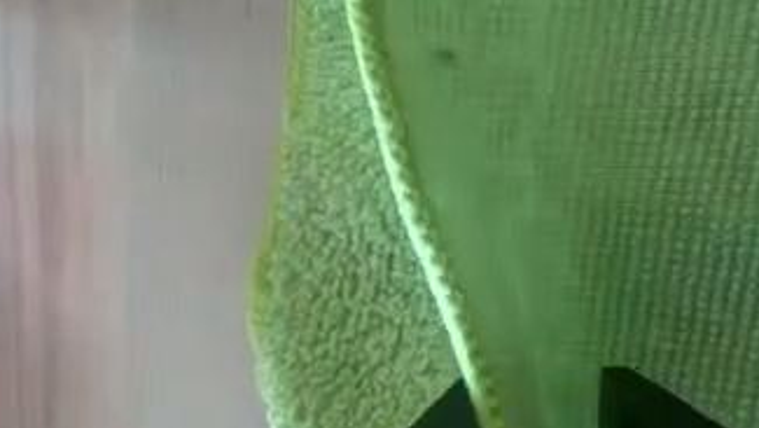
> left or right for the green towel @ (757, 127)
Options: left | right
right
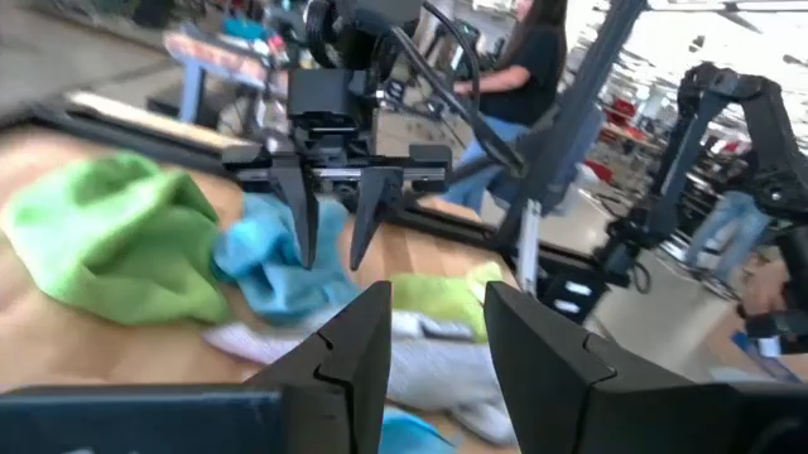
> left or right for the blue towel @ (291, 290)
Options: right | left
left
